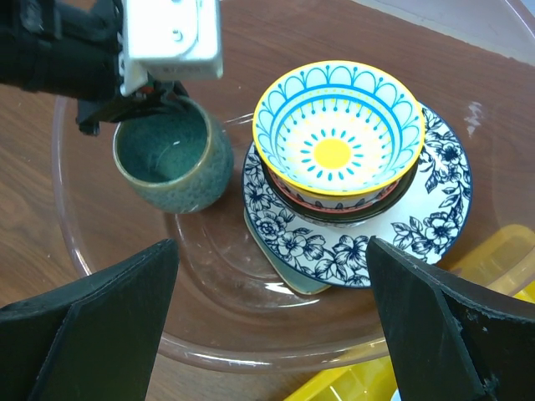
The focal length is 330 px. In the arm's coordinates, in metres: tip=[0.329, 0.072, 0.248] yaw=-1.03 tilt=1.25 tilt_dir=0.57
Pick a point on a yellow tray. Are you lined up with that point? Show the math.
Yellow tray: at (348, 386)
Going straight down, the gripper lands at: (290, 298)
Offset right in the image ~ 0.057 m
Offset up in the image ~ -0.087 m
Image right, in the arm's axes = (cos(yaw), sin(yaw)) = (cos(-1.03), sin(-1.03)) = (0.515, -0.857)
Image up, in the arm's axes = (-sin(yaw), cos(yaw)) = (0.857, 0.515)
Move = offset right * image right + offset up * image up = 0.057 * (0.515, -0.857) + (-0.087) * (0.857, 0.515) = (-0.045, -0.094) m
Goal = tip + move = (0.329, 0.072) + (-0.045, -0.094) = (0.284, -0.022) m
Distance to move = sqrt((-0.045)**2 + (-0.094)**2) = 0.104 m
Lined up (within 0.02 m)? 0.104 >= 0.02, so no
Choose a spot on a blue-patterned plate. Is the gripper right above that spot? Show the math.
Blue-patterned plate: at (424, 225)
Going straight down, the gripper lands at: (290, 298)
Offset right in the image ~ 0.128 m
Offset up in the image ~ 0.056 m
Image right, in the arm's axes = (cos(yaw), sin(yaw)) = (cos(-1.03), sin(-1.03)) = (0.515, -0.857)
Image up, in the arm's axes = (-sin(yaw), cos(yaw)) = (0.857, 0.515)
Move = offset right * image right + offset up * image up = 0.128 * (0.515, -0.857) + 0.056 * (0.857, 0.515) = (0.114, -0.081) m
Goal = tip + move = (0.329, 0.072) + (0.114, -0.081) = (0.443, -0.009) m
Distance to move = sqrt(0.114**2 + (-0.081)**2) = 0.140 m
Lined up (within 0.02 m)? 0.140 >= 0.02, so no
